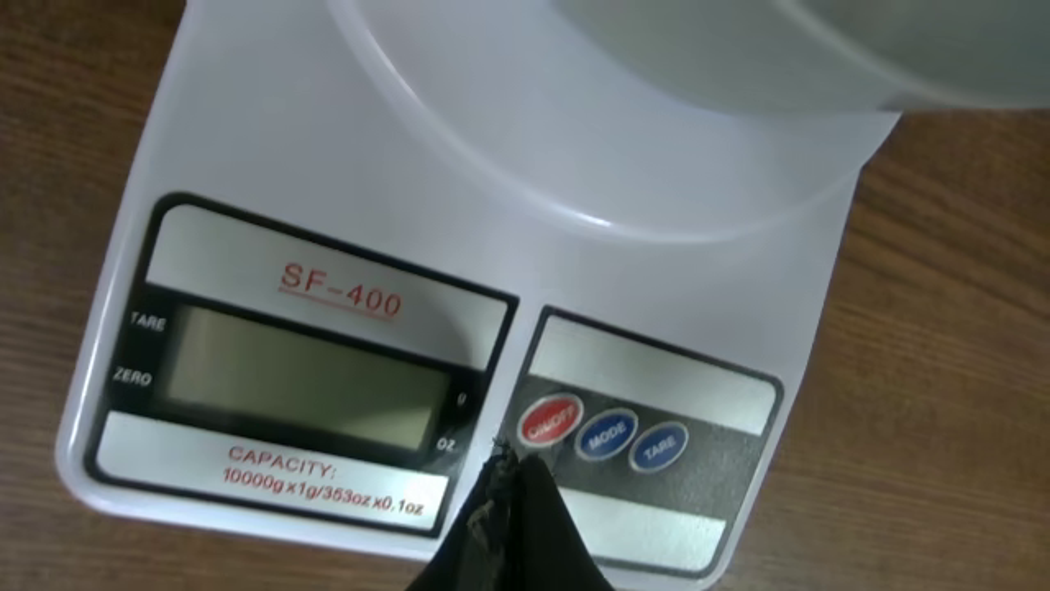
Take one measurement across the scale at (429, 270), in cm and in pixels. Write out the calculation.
True size ≈ 15.3 cm
Edge pixels: (124, 202), (797, 384)
Size in pixels = √((797 - 124)² + (384 - 202)²) = 697 px
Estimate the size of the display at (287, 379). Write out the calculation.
True size ≈ 5.1 cm
Edge pixels: (174, 351), (435, 416)
Size in pixels = √((435 - 174)² + (416 - 351)²) = 269 px
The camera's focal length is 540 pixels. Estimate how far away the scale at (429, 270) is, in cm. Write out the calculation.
Depth = focal length · true size / size in pixels = 540 · 15.3 / 697 = 11.9 cm
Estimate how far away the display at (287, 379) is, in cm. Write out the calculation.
Depth = focal length · true size / size in pixels = 540 · 5.1 / 269 = 10.2 cm
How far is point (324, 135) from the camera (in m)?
0.101
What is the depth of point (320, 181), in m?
0.101
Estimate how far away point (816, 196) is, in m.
0.120
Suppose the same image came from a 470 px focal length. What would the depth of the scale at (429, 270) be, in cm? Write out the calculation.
Depth = focal length · true size / size in pixels = 470 · 15.3 / 697 = 10.3 cm
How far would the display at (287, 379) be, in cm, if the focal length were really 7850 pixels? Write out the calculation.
Depth = focal length · true size / size in pixels = 7850 · 5.1 / 269 = 148.8 cm
